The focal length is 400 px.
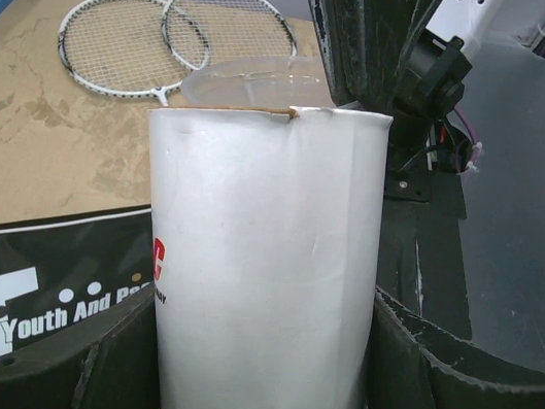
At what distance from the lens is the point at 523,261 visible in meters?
0.426

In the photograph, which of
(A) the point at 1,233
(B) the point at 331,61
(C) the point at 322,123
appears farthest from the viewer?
(A) the point at 1,233

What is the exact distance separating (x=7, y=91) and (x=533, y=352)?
26.25 inches

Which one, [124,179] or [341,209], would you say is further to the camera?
[124,179]

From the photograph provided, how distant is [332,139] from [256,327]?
0.043 m

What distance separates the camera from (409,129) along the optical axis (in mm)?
463

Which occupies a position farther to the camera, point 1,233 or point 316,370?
point 1,233

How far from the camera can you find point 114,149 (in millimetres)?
479

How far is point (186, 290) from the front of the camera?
0.090m

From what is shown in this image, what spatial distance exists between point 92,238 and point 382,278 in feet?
0.949

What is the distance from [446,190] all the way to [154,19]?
0.496 metres

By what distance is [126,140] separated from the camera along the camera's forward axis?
0.488 m

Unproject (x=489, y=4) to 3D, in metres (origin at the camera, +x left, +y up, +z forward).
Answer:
(-0.200, 0.184, 0.365)

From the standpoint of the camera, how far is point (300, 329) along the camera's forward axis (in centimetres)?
8.7

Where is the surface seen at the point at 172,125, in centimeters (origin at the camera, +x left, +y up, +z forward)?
(2.1, 1.6, 8.5)

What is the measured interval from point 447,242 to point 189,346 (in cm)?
40.2

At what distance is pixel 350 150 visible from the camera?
0.085m

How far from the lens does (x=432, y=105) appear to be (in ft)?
1.349

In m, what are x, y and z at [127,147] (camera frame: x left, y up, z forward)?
(0.171, 0.066, 0.482)

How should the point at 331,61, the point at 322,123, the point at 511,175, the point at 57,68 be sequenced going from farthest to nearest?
the point at 57,68 > the point at 511,175 > the point at 331,61 > the point at 322,123

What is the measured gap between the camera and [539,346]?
372 millimetres

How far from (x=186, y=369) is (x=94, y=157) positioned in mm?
430

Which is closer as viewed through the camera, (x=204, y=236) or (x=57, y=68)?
(x=204, y=236)
